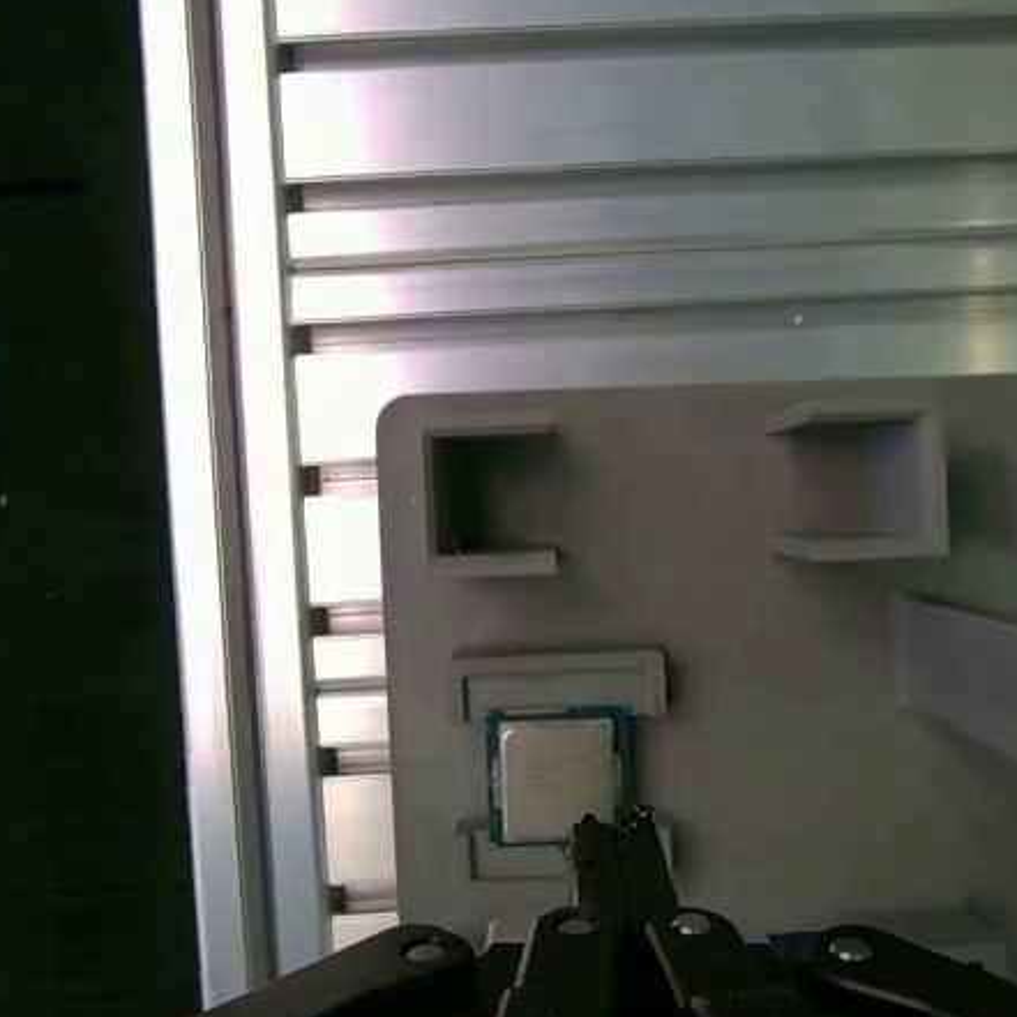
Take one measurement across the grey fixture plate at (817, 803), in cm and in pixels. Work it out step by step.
Physical size ≈ 15.3 cm
Edge pixels: (760, 386), (778, 930)
Size in the image = sqrt((778 - 760)^2 + (930 - 386)^2) = 544 px
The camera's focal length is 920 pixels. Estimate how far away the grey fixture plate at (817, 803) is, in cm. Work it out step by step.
Distance = focal length * physical size / size in the image = 920 * 15.3 / 544 = 25.9 cm
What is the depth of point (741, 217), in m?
0.261
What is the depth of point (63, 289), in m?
1.098
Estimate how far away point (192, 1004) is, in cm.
111.0
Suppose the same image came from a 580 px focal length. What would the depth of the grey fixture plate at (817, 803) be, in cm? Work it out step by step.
Distance = focal length * physical size / size in the image = 580 * 15.3 / 544 = 16.3 cm
